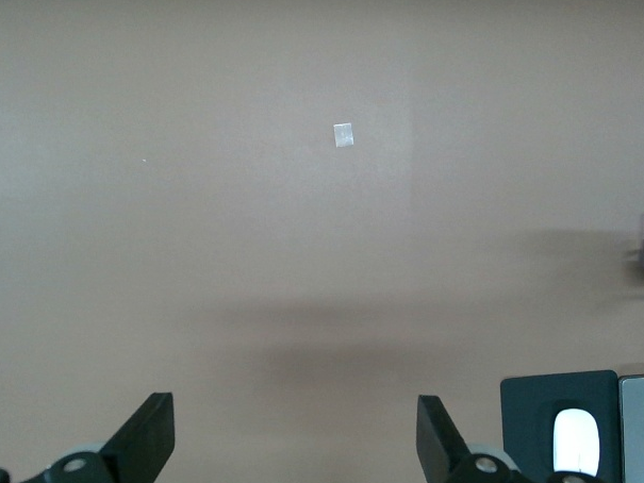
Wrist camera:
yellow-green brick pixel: Yellow-green brick not found
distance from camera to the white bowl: Not in frame
